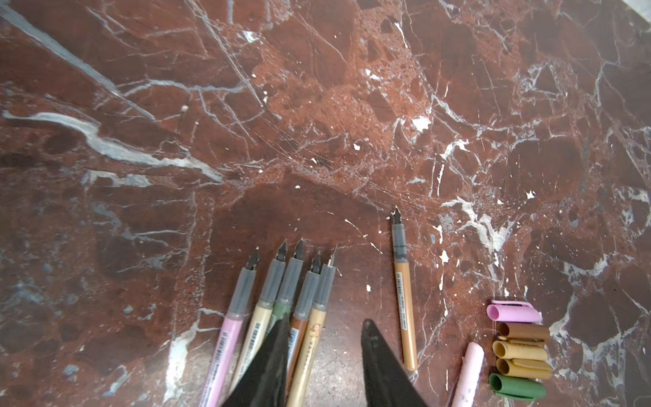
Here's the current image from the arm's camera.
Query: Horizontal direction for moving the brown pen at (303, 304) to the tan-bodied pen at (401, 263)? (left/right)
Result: right
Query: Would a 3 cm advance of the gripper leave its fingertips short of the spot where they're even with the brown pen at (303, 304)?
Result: yes
